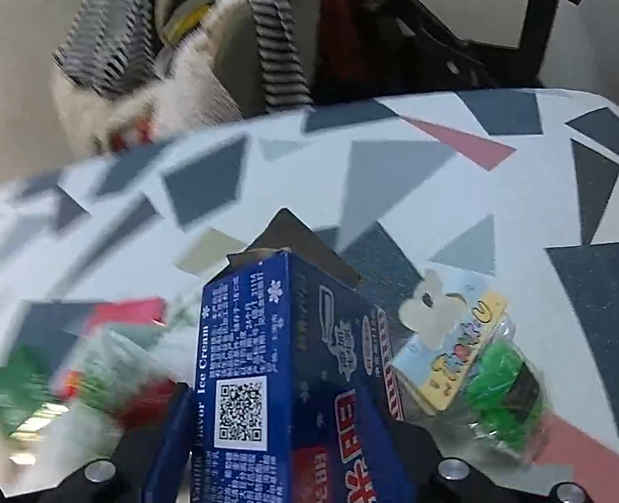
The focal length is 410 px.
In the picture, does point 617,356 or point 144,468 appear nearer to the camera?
point 144,468

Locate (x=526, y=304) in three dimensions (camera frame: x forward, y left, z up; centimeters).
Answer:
(23.0, -13.6, -3.0)

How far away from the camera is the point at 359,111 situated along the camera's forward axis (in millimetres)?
445

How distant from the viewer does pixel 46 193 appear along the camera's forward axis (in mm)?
496

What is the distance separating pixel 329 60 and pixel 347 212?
1.984ft

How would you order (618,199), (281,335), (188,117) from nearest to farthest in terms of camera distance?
(281,335) < (618,199) < (188,117)

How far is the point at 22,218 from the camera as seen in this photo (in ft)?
1.528

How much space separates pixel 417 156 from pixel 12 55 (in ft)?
3.309

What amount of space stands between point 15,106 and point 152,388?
104.7 centimetres

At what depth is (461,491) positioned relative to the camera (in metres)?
0.064

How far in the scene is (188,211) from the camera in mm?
374

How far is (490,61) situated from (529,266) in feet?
2.313

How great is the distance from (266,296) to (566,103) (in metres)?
0.476

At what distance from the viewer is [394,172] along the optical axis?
1.151ft

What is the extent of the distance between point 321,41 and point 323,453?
81.6 centimetres

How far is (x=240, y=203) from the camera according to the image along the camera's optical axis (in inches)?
14.33

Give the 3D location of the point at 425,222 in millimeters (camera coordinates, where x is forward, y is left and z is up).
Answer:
(298, -86, 22)

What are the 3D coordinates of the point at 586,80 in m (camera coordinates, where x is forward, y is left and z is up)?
(0.832, -0.730, 0.465)

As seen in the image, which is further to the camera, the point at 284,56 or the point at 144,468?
the point at 284,56

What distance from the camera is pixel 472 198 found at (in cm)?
30.8

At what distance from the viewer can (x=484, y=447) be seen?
17.5 centimetres

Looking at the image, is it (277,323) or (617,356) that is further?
(617,356)

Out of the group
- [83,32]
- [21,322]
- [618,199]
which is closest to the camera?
[618,199]
